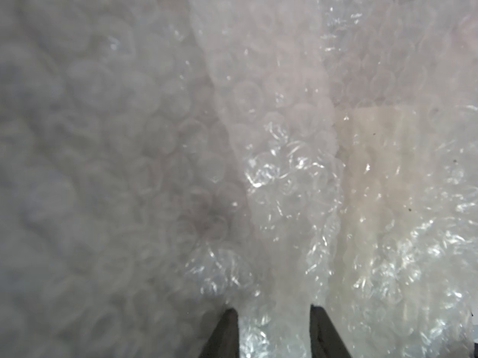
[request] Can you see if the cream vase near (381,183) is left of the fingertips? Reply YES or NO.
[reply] NO.
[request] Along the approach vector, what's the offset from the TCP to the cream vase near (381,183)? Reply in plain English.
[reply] Along the gripper's pointing direction, the cream vase near (381,183) lies ahead of the fingertips by 3.8 cm.
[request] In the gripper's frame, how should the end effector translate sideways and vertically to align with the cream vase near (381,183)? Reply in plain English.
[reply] The in-plane displacement from the gripper axis to the cream vase near (381,183) amounts to 4.7 cm to the right and 3.1 cm up.
